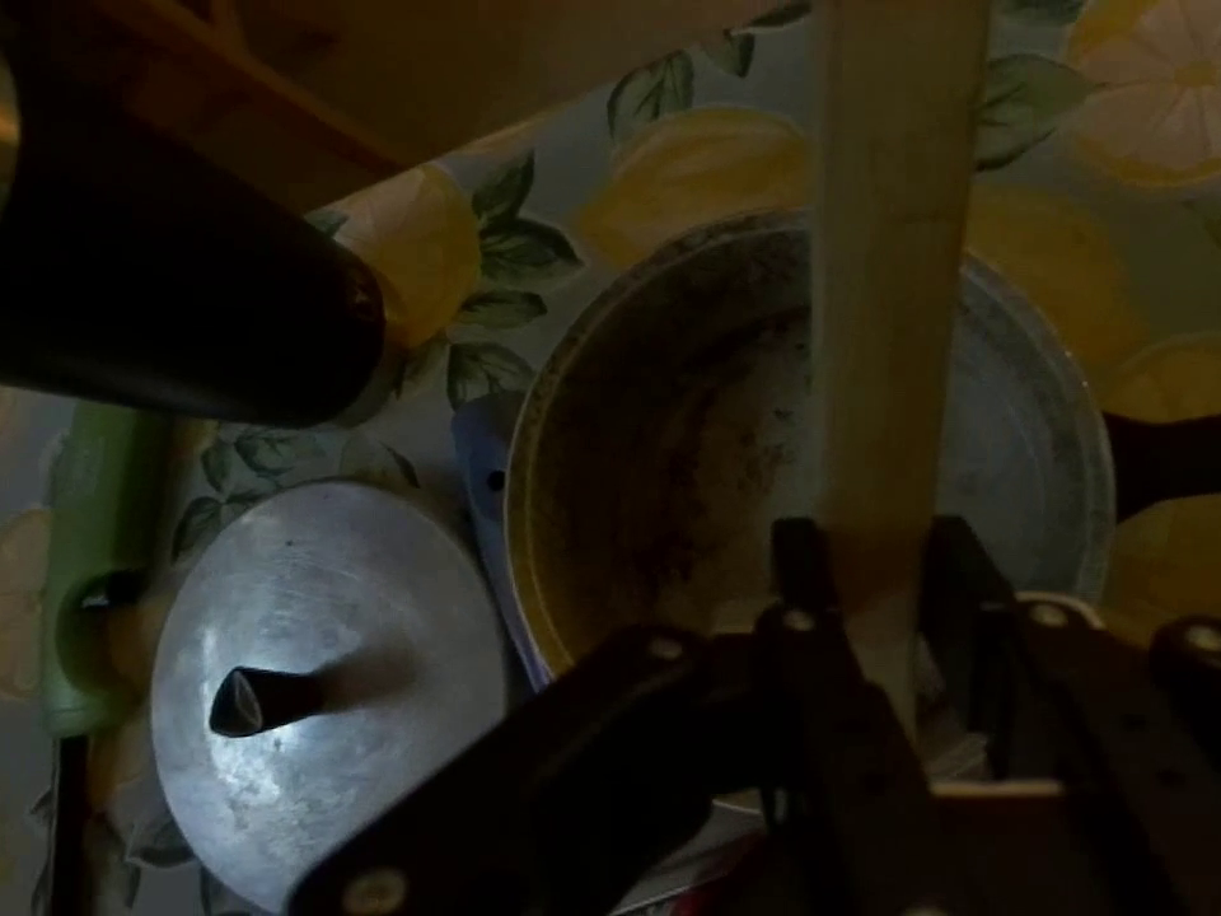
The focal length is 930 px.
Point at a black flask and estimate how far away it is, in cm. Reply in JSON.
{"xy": [168, 242], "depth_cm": 26.7}
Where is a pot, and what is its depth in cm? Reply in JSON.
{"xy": [1033, 368], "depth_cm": 24.9}
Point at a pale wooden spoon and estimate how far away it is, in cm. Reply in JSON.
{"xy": [893, 256], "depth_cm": 13.0}
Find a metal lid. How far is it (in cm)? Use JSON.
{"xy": [321, 598], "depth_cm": 33.5}
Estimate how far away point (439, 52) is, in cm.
137.3
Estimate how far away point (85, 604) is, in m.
0.38
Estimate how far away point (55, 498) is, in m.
0.40
